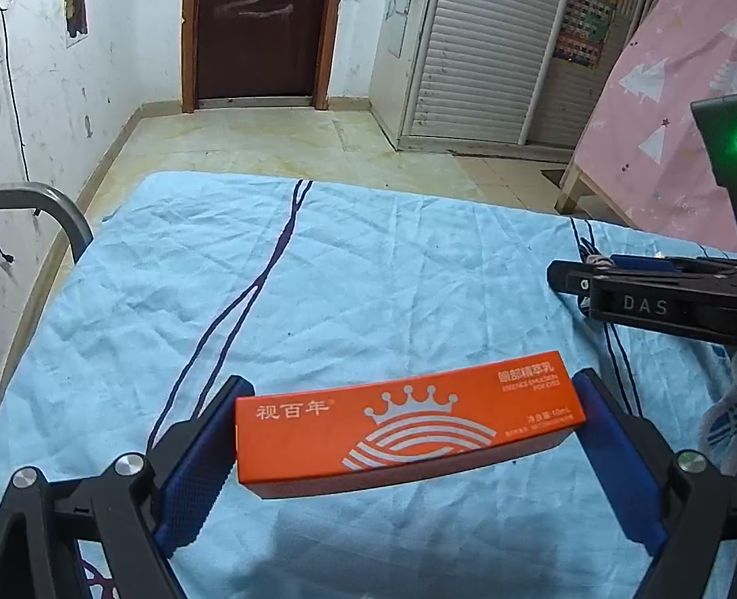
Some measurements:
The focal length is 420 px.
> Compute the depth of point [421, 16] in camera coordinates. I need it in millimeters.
1549
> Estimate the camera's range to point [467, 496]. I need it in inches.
5.6
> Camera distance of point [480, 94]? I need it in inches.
74.3
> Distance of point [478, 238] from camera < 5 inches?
No.
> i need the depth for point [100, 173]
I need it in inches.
60.2
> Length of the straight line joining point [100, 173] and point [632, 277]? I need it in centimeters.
199.2
